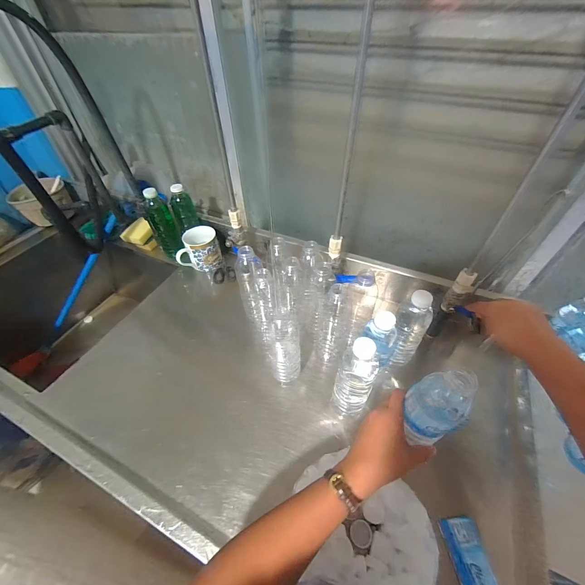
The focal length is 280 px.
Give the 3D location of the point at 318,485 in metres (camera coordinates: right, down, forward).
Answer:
(0.032, 0.239, 0.345)

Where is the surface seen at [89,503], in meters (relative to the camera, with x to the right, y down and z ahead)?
(-0.878, 0.912, 1.202)

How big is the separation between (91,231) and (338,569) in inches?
43.34

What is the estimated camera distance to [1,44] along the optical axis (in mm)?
769

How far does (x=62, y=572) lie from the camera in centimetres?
57.4

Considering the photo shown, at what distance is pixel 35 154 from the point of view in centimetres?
105.0

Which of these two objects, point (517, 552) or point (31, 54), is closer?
point (517, 552)

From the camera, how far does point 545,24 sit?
20.36 inches

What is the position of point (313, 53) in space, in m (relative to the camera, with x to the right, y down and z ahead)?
(0.052, -0.598, 0.697)

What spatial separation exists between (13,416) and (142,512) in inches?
13.66

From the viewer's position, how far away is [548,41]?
52.7cm

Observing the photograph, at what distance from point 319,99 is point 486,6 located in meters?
0.38

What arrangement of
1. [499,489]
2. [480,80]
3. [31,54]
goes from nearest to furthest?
[499,489] → [480,80] → [31,54]

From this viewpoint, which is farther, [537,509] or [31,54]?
[31,54]

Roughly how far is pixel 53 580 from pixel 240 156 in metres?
0.98

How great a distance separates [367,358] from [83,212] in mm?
1111

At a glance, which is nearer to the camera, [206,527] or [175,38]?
[206,527]

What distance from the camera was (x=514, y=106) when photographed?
1.973 ft

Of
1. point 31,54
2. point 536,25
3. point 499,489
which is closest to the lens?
point 499,489

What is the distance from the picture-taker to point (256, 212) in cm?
84.5

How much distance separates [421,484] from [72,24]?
1.72m

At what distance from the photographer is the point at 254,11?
560mm

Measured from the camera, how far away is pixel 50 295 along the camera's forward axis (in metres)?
1.11
